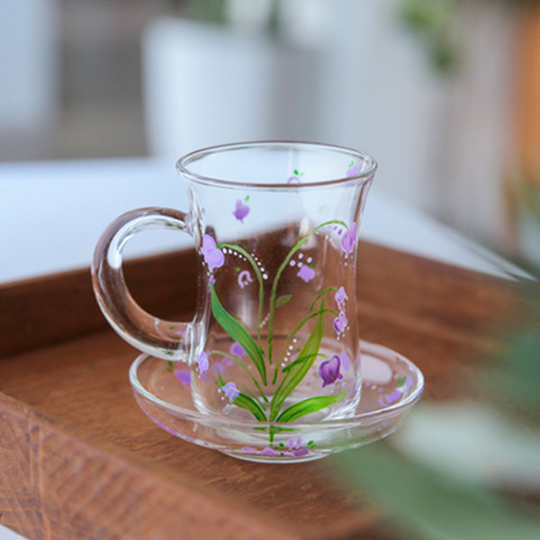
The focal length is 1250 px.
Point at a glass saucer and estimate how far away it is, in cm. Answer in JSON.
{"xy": [286, 438], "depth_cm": 45.5}
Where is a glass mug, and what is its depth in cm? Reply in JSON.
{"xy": [256, 282], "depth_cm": 47.8}
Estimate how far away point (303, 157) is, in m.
0.51
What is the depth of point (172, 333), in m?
0.51
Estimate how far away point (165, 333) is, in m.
0.51
